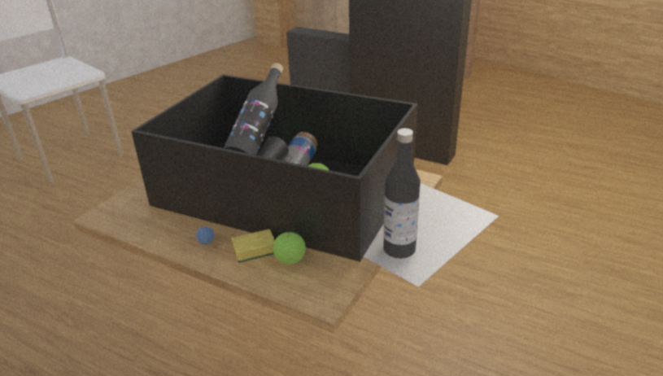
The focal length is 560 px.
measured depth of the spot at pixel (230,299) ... 2.06 meters
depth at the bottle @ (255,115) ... 1.36 meters
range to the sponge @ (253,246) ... 1.27 meters
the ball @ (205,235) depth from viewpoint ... 1.30 meters
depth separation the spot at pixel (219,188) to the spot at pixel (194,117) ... 0.23 meters
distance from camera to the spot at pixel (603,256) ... 2.20 meters
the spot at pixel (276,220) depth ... 1.30 meters
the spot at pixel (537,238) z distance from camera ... 2.31 meters
